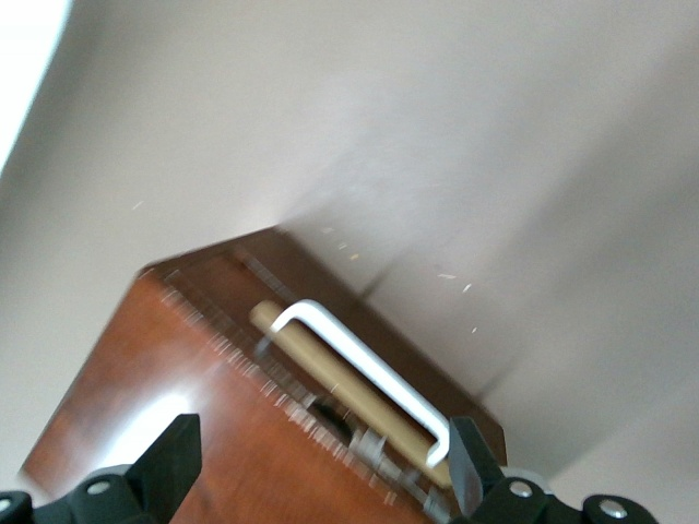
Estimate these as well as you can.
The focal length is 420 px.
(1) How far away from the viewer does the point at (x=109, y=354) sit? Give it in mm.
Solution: 315
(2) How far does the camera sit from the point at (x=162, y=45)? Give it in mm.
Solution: 475
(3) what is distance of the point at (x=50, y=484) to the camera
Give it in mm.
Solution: 367
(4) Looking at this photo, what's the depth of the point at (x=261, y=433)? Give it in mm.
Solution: 294
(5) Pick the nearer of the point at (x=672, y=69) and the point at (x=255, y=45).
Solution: point at (x=672, y=69)
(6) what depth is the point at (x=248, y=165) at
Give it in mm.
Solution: 480
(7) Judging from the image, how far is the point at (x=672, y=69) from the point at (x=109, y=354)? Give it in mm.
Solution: 513
